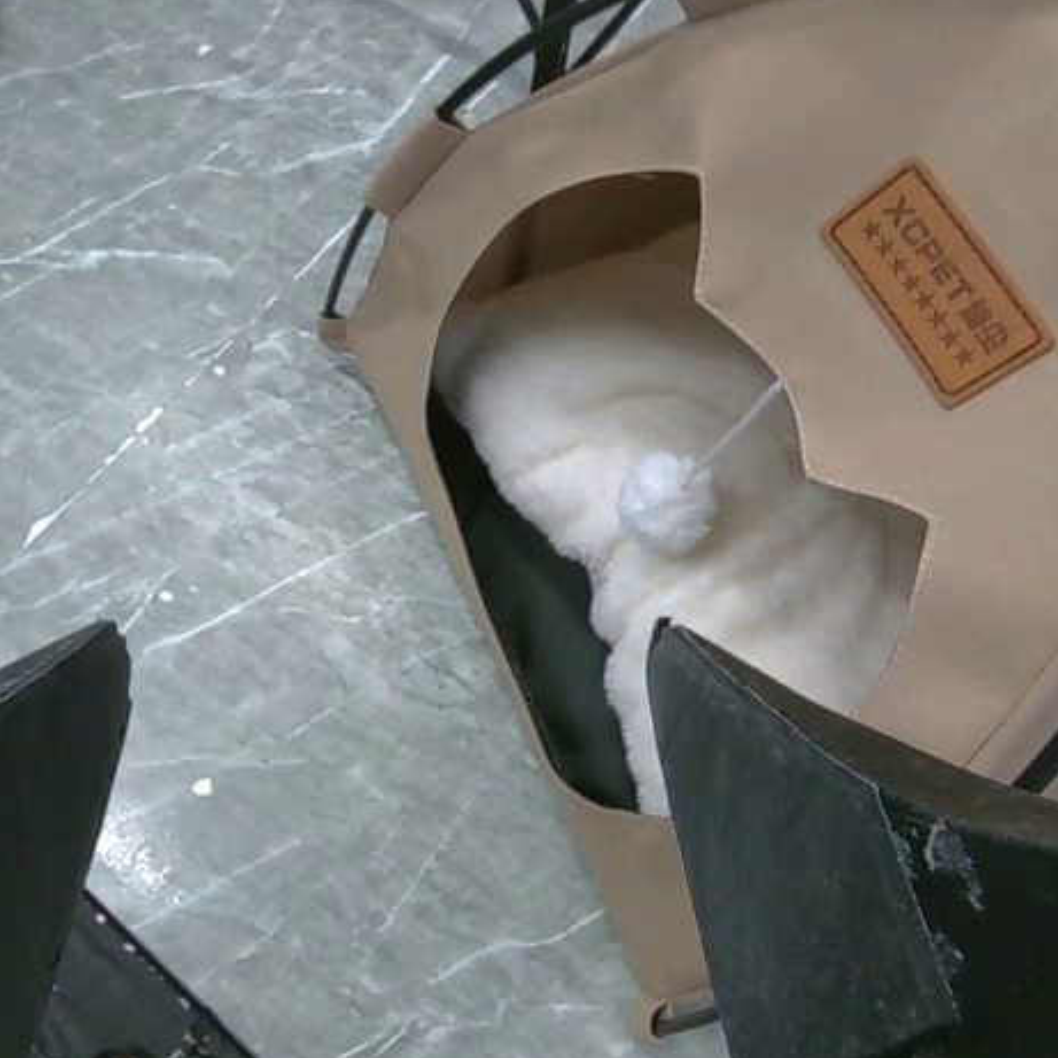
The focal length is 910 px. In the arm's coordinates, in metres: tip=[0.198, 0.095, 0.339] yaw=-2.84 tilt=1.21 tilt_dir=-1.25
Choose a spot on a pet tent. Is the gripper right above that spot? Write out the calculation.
Pet tent: pixel (769, 106)
Spot straight below the gripper: (442, 781)
Offset right in the picture ≈ 0.103 m
Offset up in the picture ≈ 0.173 m
Picture right, in the arm's axes = (cos(yaw), sin(yaw)) = (cos(-2.84), sin(-2.84)) = (-0.955, -0.297)
Picture up, in the arm's axes = (-sin(yaw), cos(yaw)) = (0.297, -0.955)
Move = offset right × picture right + offset up × picture up = 0.103 × (-0.955, -0.297) + 0.173 × (0.297, -0.955) = (-0.047, -0.196) m
Goal = tip + move = (0.198, 0.095) + (-0.047, -0.196) = (0.151, -0.101) m
Length of the move = √((-0.047)² + (-0.196)²) = 0.202 m
Lined up (within 0.02 m)? 0.202 ≥ 0.02, so no
